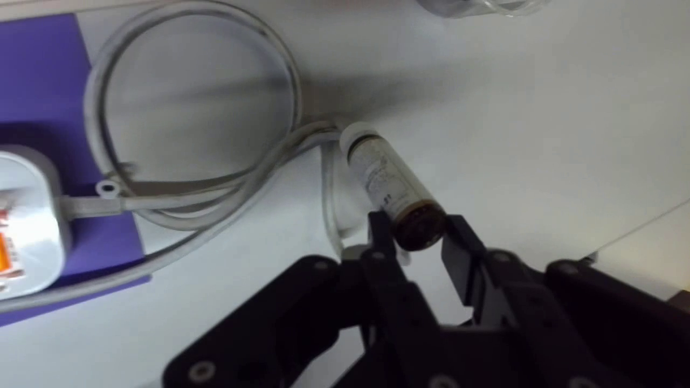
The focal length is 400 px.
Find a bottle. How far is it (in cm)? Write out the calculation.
Position in the image: (394, 187)
Opposite edges: (370, 198), (412, 171)
Apparent size = sqrt((412 - 370)**2 + (198 - 171)**2) = 50 px
Actual size ~ 2.3 cm
Depth = focal length * actual size / apparent size = 400 * 2.3 / 50 = 18.4 cm
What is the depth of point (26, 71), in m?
0.214
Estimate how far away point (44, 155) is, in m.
0.225
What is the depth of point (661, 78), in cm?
53.6
